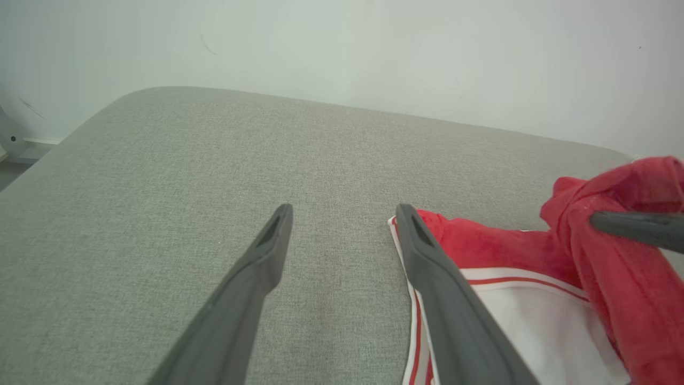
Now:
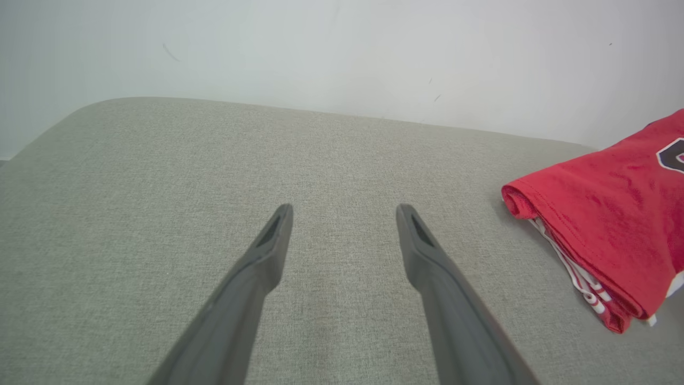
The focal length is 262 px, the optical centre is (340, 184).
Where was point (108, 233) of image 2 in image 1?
[164, 205]
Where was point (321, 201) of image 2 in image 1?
[355, 186]
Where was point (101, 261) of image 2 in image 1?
[159, 228]
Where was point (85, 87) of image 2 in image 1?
[125, 76]
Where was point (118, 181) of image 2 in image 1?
[170, 160]
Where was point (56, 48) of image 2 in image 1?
[100, 38]
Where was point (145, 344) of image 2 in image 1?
[202, 302]
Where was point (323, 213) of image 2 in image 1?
[357, 197]
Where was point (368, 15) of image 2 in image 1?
[398, 13]
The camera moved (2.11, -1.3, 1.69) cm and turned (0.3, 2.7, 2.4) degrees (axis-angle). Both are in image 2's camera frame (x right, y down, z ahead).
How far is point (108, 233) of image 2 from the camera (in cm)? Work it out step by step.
Same point in image 1: (164, 205)
Lens distortion: too large to triangulate
Depth by eye ~ 20.2 cm
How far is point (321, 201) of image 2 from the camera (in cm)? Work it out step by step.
Same point in image 1: (355, 186)
Lens distortion: small
Without the rotation = (355, 186) rotated by (-0.3, -2.7, -2.4) degrees = (343, 187)
Shift in x = 343 - 321 = 22 px
Pixels from centre = 343 - 340 = 3 px
Depth = (focal length * move right - pixels from centre * move ahead) / shift = (262 * 2.11 - 3 * 1.69) / 22 = (552.82 - 5.07) / 22 = 547.75 / 22 = 24.9 cm
